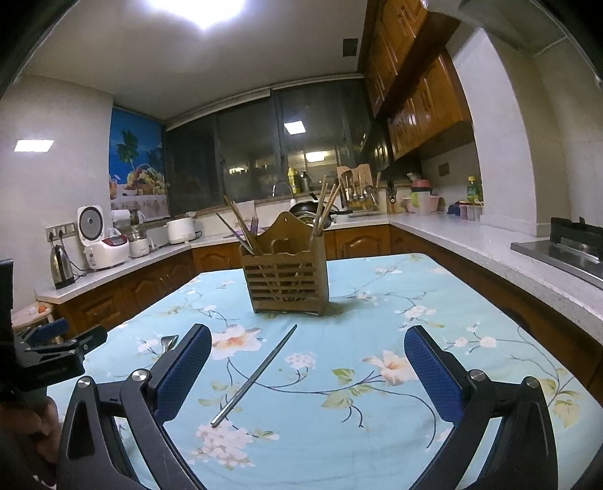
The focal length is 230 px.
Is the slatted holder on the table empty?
No, there are utensils standing in the holder.
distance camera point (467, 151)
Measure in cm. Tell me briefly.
It's roughly 100.4 centimetres from the lens.
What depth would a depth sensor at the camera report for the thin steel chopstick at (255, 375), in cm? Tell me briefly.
Roughly 24.6 centimetres from the viewpoint.
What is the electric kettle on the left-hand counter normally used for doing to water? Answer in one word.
Boiling
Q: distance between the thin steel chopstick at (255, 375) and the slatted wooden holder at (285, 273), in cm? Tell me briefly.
Looks like 18.1 centimetres.
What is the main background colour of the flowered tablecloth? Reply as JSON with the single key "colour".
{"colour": "light blue"}
